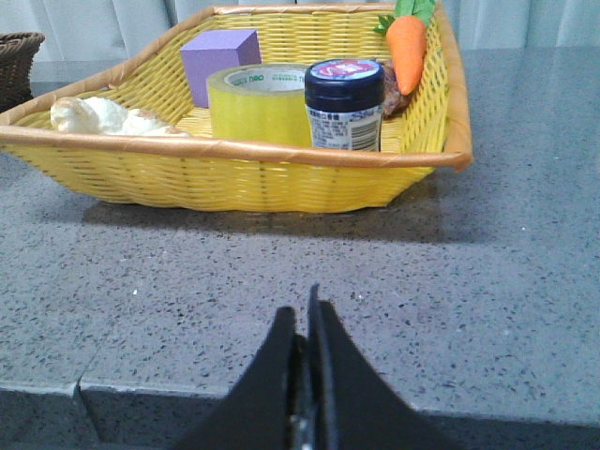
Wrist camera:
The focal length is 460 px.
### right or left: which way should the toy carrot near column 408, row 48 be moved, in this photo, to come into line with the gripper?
left

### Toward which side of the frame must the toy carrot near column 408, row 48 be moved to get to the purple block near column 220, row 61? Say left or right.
left

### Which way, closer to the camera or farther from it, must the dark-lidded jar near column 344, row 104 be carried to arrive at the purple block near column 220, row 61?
farther

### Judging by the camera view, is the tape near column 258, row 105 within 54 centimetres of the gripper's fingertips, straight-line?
yes

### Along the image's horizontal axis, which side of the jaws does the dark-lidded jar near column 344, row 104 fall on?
right

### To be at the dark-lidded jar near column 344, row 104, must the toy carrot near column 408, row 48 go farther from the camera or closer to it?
closer

